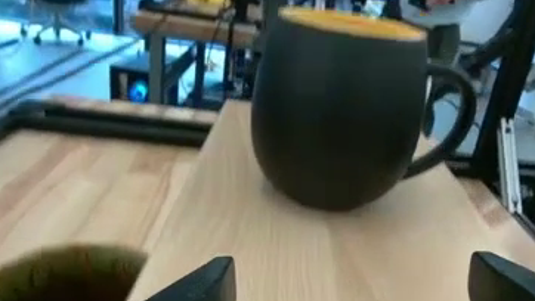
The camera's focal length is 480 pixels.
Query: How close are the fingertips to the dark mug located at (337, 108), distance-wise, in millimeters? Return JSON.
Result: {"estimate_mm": 169}
